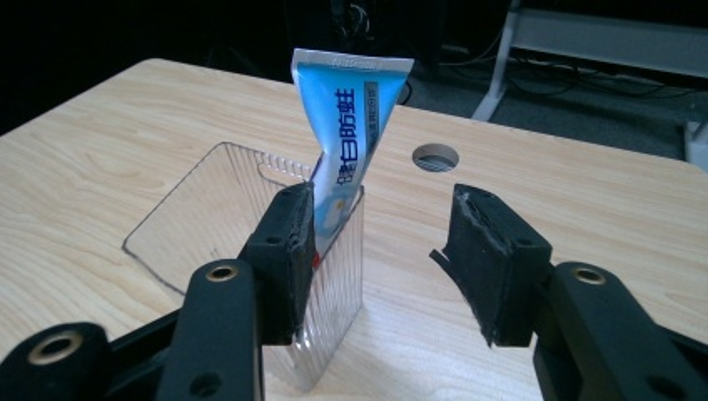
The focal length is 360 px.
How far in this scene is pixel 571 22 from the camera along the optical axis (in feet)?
4.154

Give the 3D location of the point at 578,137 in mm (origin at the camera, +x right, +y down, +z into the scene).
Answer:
(857, -238, 1373)

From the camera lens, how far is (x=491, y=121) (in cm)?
148.6

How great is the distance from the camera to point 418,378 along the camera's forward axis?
0.779ft

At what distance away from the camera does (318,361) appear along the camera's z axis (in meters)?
0.228

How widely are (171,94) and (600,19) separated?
138.5cm

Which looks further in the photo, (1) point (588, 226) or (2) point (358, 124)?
(1) point (588, 226)

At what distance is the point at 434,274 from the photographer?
0.955 feet

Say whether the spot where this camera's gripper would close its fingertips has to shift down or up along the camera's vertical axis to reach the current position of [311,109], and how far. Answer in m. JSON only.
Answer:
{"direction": "up", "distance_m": 0.045}

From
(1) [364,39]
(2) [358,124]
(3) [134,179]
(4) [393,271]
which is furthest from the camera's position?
(1) [364,39]

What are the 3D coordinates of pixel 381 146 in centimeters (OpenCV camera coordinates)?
(3.2, -6.1, 41.2)

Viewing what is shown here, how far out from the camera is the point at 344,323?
9.87 inches

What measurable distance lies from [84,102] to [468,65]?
5.486 ft

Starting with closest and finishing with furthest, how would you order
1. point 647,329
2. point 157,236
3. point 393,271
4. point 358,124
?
point 647,329, point 358,124, point 157,236, point 393,271

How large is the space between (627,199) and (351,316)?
276 millimetres

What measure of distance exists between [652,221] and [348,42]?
1673 millimetres

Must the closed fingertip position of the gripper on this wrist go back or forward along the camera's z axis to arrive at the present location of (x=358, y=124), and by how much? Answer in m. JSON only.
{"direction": "forward", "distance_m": 0.049}

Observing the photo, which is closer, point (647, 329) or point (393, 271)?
point (647, 329)

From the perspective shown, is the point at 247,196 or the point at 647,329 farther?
the point at 247,196

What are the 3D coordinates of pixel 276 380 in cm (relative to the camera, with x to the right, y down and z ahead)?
(-5.2, 12.1, 24.2)

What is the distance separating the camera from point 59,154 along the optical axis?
44.8 cm

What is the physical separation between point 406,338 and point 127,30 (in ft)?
4.326

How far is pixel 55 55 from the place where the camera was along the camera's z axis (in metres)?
0.961

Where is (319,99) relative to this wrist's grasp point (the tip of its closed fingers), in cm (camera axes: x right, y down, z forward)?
(-2.3, -4.9, 4.2)

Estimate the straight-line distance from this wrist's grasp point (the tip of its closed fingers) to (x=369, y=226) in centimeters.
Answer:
22.0

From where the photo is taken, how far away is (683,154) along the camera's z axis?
1272mm

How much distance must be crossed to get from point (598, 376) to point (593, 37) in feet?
5.185
